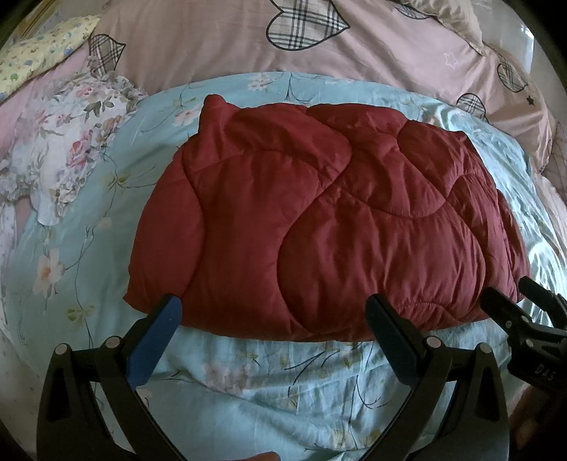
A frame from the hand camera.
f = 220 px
How far off is the spot at (265, 146) from whoever took this picture? No need to be exact. Reply in plain English. Answer: Measured from the camera, the spot at (265, 146) is 20cm away.
In this image, is the spot at (145, 231) over 30cm away from the camera? Answer: nope
What's the depth to the spot at (128, 101)? No need to be exact. Reply in plain English. Answer: Measured from the camera, the spot at (128, 101) is 42cm away.
quick q: the spot at (424, 260) farther from cam than the spot at (172, 389)? Answer: nope
what's the real distance the spot at (424, 260) to the spot at (145, 231)
No need to be exact. Reply in plain English. Answer: The vector from the spot at (424, 260) to the spot at (145, 231) has a length of 23cm.
